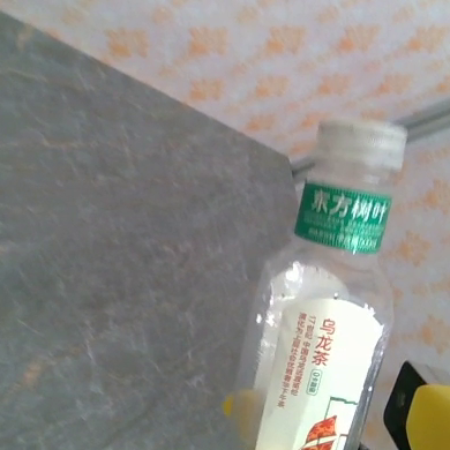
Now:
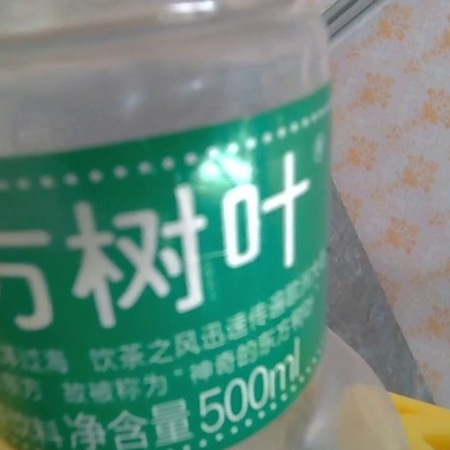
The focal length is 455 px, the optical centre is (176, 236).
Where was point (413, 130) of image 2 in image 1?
[388, 260]
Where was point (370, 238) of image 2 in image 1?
hidden
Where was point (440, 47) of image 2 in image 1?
[423, 202]
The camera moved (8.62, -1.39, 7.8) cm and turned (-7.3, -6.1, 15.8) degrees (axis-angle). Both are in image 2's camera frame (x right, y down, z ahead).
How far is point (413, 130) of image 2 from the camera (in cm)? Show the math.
In image 1: (388, 260)
Lens distortion: small
Without the rotation = (388, 260) rotated by (7.3, 6.1, -15.8) degrees = (442, 133)
Parallax in x = 442 - 413 = 29 px
Pixels from centre = 442 - 176 = 266 px
Depth = (focal length × move right - pixels from centre × move ahead) / parallax = (455 × 8.62 - 266 × 7.8) / 29 = (3922.1 - 2074.8) / 29 = 1847.3 / 29 = 63.7 cm
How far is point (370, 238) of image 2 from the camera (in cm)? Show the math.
In image 1: hidden, so can't triangulate
Depth by eye ≈ 71.8 cm
